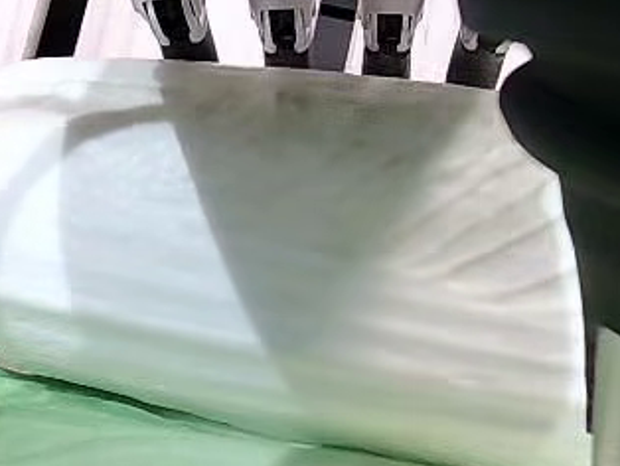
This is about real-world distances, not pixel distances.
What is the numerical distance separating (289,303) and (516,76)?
0.06 m

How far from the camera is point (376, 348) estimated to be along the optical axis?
105 mm

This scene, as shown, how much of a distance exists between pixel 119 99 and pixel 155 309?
40 mm

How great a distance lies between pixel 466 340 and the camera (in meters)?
0.10

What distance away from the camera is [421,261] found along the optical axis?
0.10 m

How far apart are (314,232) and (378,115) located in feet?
0.07

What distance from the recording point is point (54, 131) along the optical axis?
0.12 meters

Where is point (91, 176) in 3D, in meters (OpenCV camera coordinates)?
(-0.040, -0.010, 0.117)

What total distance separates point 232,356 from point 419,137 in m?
0.05

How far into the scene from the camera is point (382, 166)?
0.345ft

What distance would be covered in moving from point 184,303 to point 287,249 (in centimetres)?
2.1

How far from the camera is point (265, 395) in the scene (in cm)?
11.3

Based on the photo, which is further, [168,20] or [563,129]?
[168,20]

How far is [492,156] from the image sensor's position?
10.3 centimetres

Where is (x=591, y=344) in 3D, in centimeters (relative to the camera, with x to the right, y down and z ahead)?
(3.4, 1.4, 7.4)

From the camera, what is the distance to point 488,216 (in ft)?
0.33

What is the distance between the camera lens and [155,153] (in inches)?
4.52

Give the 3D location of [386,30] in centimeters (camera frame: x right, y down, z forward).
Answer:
(1.9, -4.9, 15.2)
